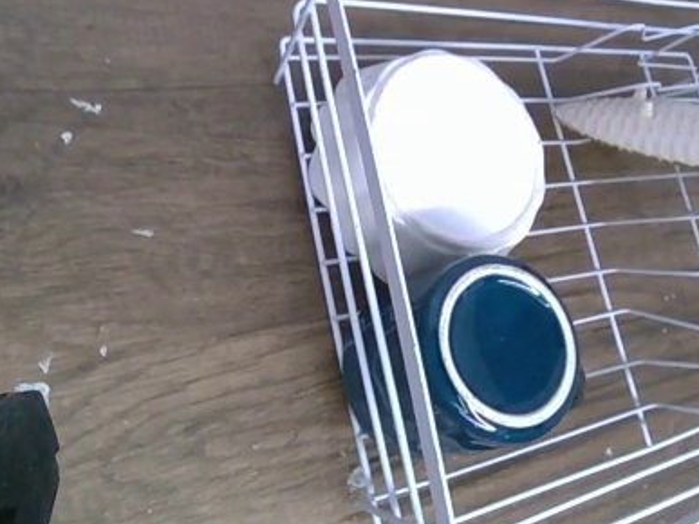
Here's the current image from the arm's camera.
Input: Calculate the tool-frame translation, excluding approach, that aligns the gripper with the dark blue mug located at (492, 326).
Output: right: 1.9 inches, down: 4.7 inches
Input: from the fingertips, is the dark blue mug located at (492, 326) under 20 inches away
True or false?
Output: true
